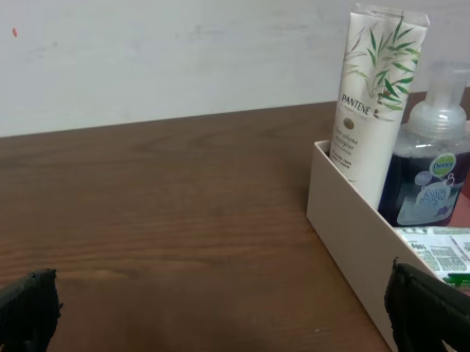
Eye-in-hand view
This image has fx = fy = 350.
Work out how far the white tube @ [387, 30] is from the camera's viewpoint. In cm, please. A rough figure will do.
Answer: 23
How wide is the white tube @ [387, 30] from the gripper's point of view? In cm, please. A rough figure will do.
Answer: 5
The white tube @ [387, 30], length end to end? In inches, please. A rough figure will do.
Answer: 5
